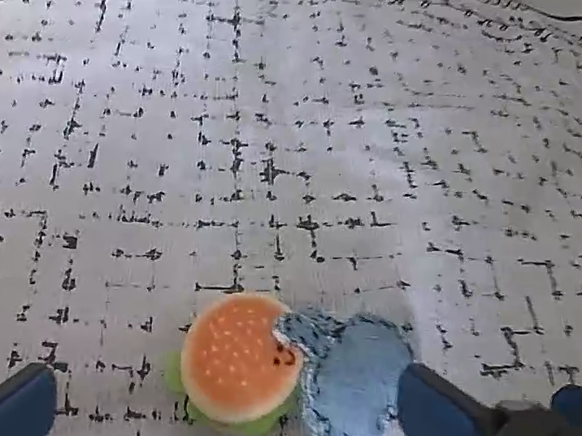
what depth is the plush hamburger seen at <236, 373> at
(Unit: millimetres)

234 millimetres.

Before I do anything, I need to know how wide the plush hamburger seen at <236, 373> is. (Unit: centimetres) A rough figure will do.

5 centimetres.

